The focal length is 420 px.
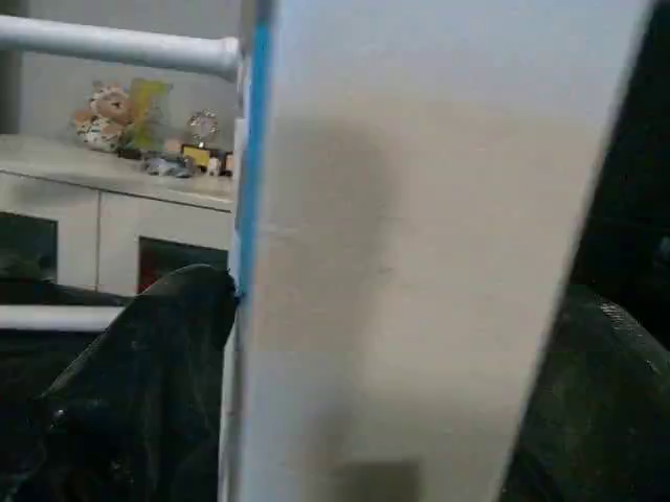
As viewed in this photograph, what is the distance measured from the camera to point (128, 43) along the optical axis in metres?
0.46

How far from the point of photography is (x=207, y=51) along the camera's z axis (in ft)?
1.57

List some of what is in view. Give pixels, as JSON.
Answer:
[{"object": "white panel", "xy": [419, 209]}]

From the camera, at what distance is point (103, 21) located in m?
0.88

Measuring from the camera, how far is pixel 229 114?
0.89 meters

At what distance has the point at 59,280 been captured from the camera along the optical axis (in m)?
0.66

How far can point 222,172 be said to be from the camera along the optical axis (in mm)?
856

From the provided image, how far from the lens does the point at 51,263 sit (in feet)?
2.14
